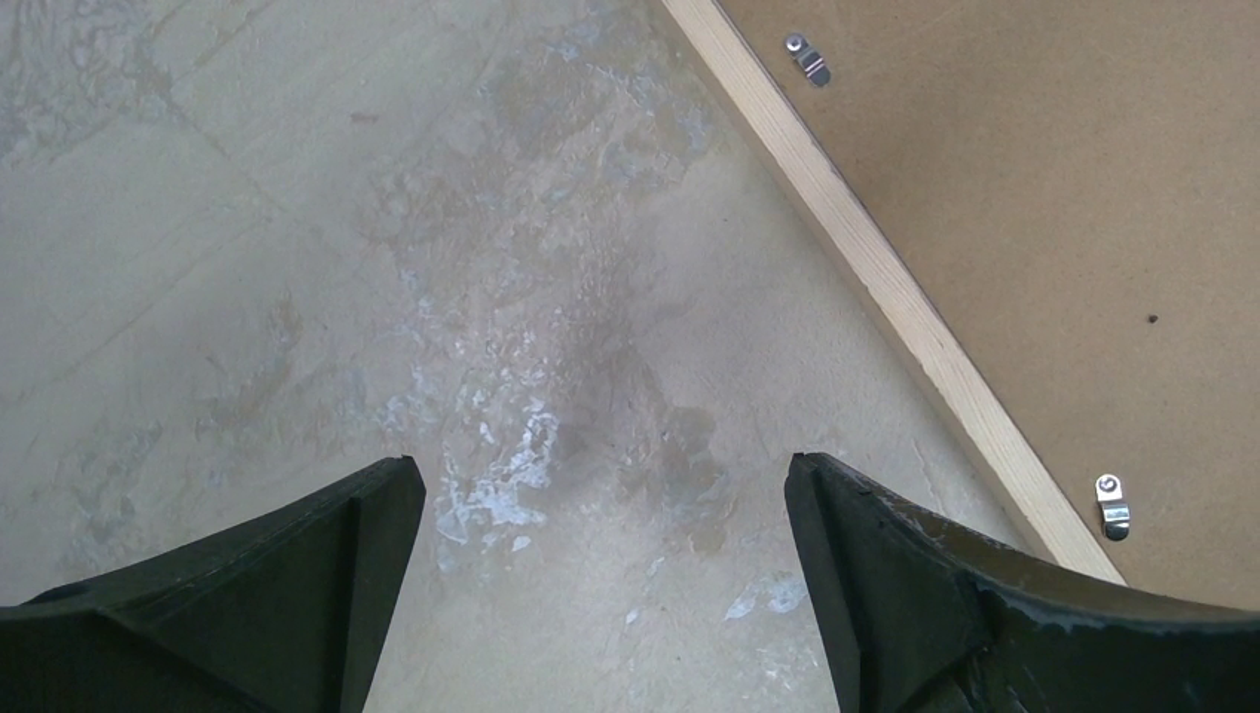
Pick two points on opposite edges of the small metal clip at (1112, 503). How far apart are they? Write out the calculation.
Actual size: about 2.4 cm
Opposite edges: (1106, 474), (1120, 539)
Apparent size = sqrt((1120 - 1106)^2 + (539 - 474)^2) = 66 px
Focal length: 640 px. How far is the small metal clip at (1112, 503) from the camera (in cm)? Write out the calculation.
Distance from the camera = focal length * actual size / apparent size = 640 * 2.4 / 66 = 23.3 cm
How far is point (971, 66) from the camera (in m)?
0.231
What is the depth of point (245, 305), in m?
0.268
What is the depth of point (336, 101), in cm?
26.2
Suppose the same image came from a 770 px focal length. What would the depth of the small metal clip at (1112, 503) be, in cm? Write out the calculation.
Distance from the camera = focal length * actual size / apparent size = 770 * 2.4 / 66 = 28.0 cm
